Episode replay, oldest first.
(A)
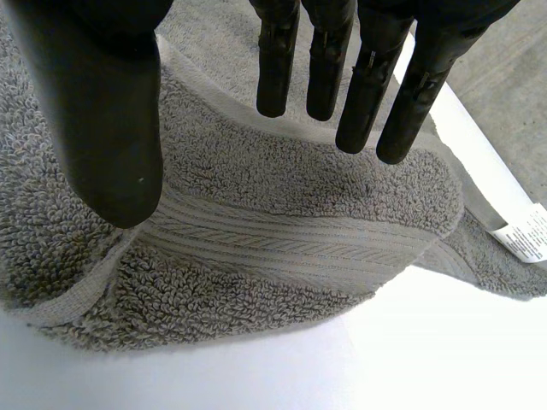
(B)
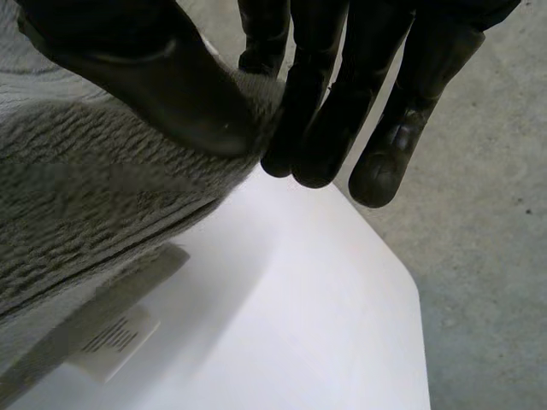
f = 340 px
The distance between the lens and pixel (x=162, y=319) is 200 mm.
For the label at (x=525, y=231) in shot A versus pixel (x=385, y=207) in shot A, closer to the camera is pixel (x=385, y=207) in shot A.
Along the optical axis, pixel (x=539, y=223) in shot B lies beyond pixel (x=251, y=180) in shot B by 144 mm.
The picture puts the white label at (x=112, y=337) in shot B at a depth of 175 mm.
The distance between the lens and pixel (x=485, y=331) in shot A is 240 mm.
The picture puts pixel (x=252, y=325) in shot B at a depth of 250 mm.
